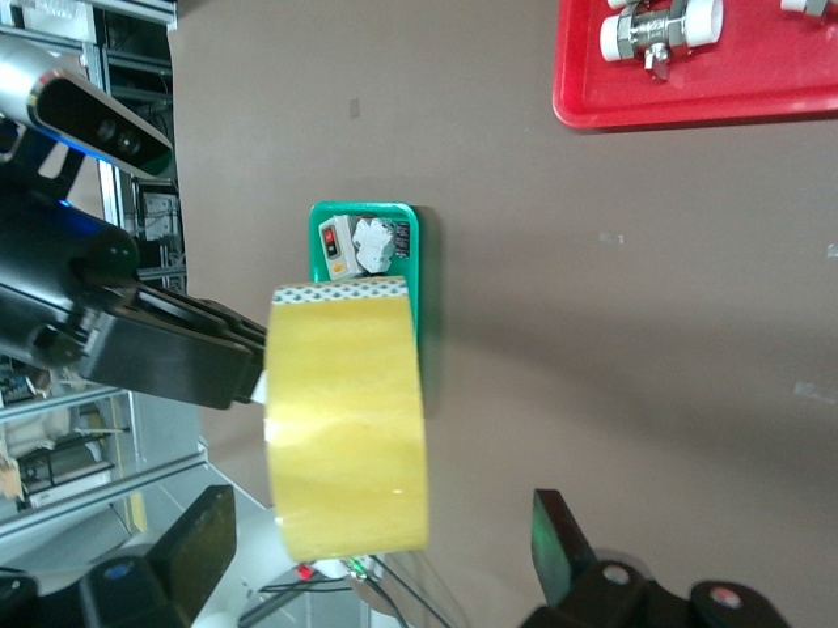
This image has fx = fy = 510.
Q1. my fingertips and the tape at (345, 424): how far apart?
A1. Around 30 millimetres

